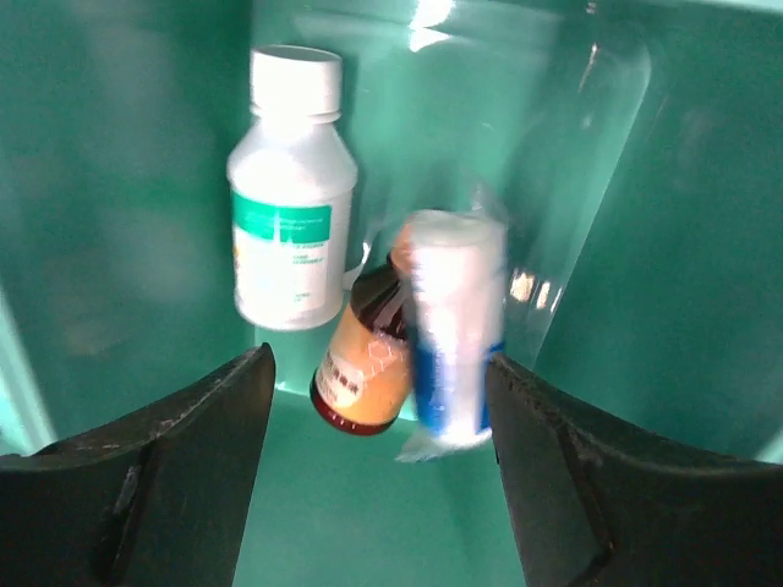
Query: Is the gripper going to be short of the white bottle located at x=291, y=196 even after moving 1 in in the direction it points?
Result: yep
Query: From the wrist camera view, is the white bottle located at x=291, y=196 on the gripper's left side?
Result: yep
Query: Check whether the amber bottle located at x=361, y=367 sits less than 0.64 in away from the jaw tips.
Result: nope
Query: Should the jaws be shifted right to match up with the blurred wrapped roll located at x=454, y=330?
Result: yep
